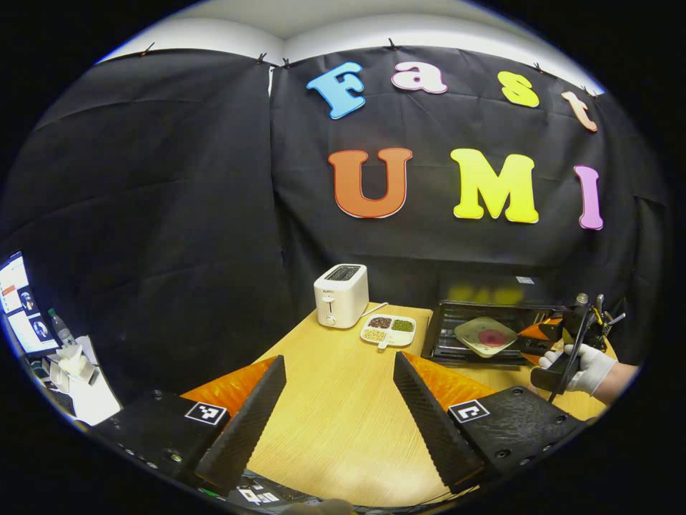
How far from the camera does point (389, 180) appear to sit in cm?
75.6

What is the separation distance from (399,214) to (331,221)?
0.25m

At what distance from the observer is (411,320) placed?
2.123 feet

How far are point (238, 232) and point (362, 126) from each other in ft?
2.10

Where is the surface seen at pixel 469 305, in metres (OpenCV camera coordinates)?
(0.251, 0.105, 0.393)

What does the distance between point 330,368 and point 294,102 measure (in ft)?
3.60

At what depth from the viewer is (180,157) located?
1.688 ft

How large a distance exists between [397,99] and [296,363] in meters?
1.05

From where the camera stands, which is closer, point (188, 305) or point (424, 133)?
point (188, 305)

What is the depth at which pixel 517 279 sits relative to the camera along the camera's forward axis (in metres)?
0.49

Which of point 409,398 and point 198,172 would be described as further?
point 198,172

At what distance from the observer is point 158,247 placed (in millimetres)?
514

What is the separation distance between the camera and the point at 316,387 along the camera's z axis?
1.353 ft

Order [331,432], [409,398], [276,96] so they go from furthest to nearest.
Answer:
[276,96] → [331,432] → [409,398]

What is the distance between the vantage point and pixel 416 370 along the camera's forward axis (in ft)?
0.38

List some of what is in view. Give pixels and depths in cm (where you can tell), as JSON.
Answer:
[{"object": "white toaster", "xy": [341, 295], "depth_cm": 60.4}, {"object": "pink food", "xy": [493, 337], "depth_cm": 44.4}, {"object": "lit monitor", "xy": [18, 303]}, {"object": "bare wooden table", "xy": [344, 423], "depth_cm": 31.2}]

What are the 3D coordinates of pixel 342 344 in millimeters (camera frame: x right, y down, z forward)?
(-1, 262, 567)

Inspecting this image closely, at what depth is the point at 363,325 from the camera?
66.1 centimetres
